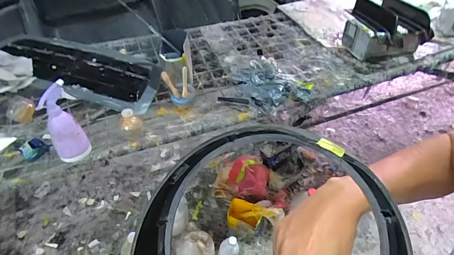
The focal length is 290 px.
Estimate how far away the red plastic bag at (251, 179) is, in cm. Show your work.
Opposite edges: (248, 155), (248, 196)
True size ≈ 22.0 cm
Size in pixels = 196 − 155 = 41 px
Depth = focal length × true size / size in pixels = 290 × 22.0 / 41 = 155.6 cm
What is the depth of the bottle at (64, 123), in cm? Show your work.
Opposite edges: (48, 87), (81, 159)
True size ≈ 20.9 cm
Size in pixels = √((81 − 48)² + (159 − 87)²) = 79 px
Depth = focal length × true size / size in pixels = 290 × 20.9 / 79 = 76.7 cm
